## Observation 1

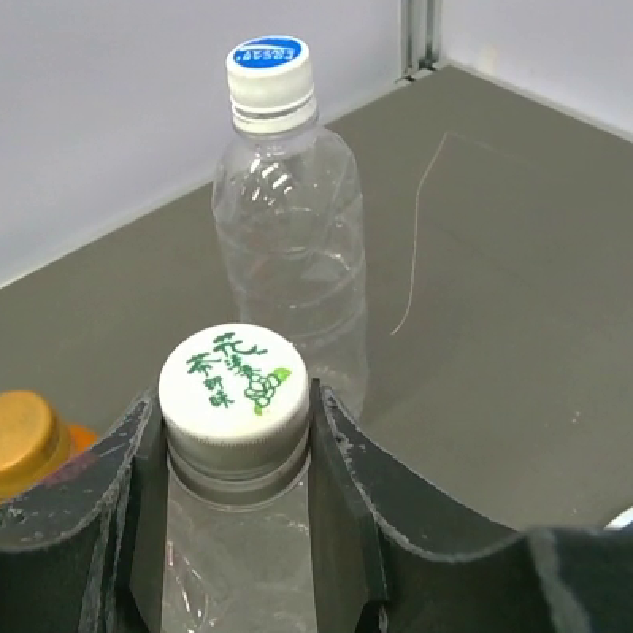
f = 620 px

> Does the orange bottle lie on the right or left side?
left
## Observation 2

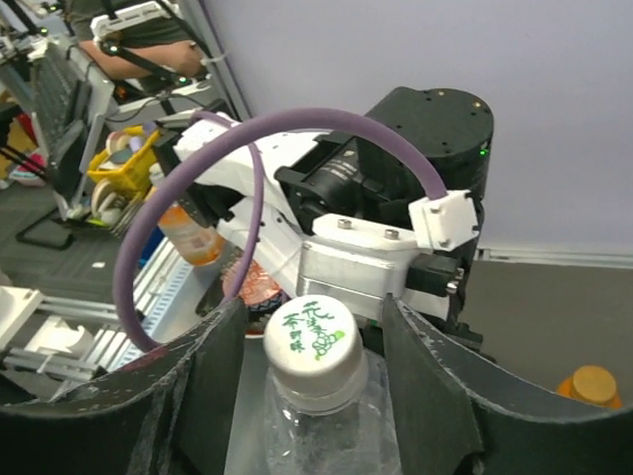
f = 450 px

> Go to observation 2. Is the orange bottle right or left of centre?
right
